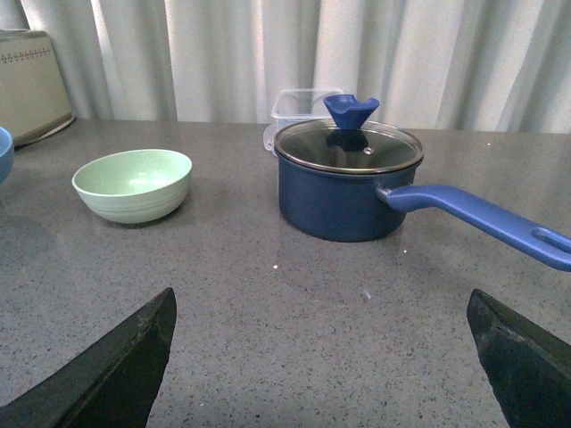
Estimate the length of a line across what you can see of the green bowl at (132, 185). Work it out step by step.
Physical size ≈ 11.8 cm
Opposite edges: (77, 192), (189, 182)
Size in pixels = √((189 - 77)² + (192 - 182)²) = 112 px
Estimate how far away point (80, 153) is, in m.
0.624
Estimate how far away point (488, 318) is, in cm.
9.1
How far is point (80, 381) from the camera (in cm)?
6.5
